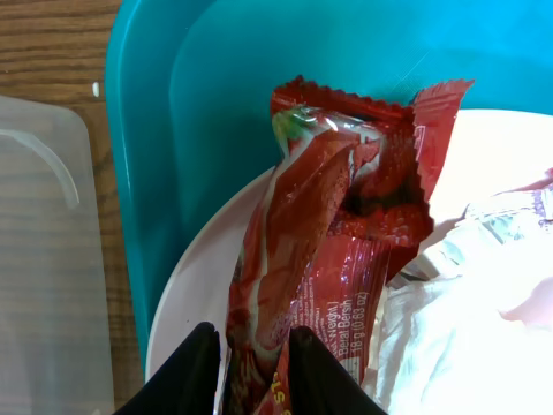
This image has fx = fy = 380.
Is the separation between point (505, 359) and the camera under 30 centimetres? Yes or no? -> yes
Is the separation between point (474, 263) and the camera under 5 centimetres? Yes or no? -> no
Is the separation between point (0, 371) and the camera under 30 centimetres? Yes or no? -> yes
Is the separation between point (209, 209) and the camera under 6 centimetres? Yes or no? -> no
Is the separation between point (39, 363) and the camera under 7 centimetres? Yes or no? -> no
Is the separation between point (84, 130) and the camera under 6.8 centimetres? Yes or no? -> no
